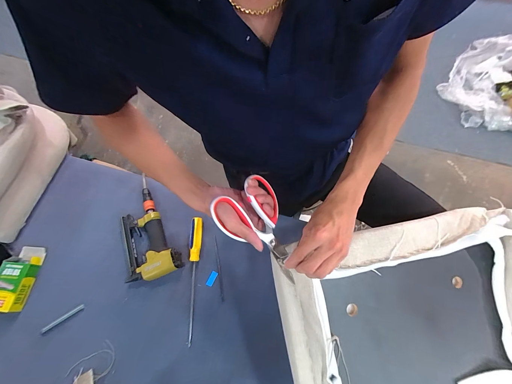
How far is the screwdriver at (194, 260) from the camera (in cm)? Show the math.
Opposite edges: (198, 216), (187, 345)
Actual size across the line of sight ≈ 32.0 cm
Size in the image = √((198 - 187)² + (345 - 216)²) = 129 px
Focal length ≈ 230 px
Distance = focal length × actual size / size in the image = 230 × 32.0 / 129 = 57.1 cm
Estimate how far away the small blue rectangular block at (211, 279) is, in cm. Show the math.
Opposite edges: (215, 271), (208, 286)
Actual size across the line of sight ≈ 4.2 cm
Size in the image = √((215 - 208)² + (286 - 271)²) = 17 px
Distance = focal length × actual size / size in the image = 230 × 4.2 / 17 = 56.8 cm
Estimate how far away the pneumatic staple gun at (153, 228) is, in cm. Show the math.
Opposite edges: (142, 177), (183, 266)
Actual size across the line of sight ≈ 26.4 cm
Size in the image = √((183 - 142)² + (266 - 177)²) = 98 px
Distance = focal length × actual size / size in the image = 230 × 26.4 / 98 = 62.0 cm
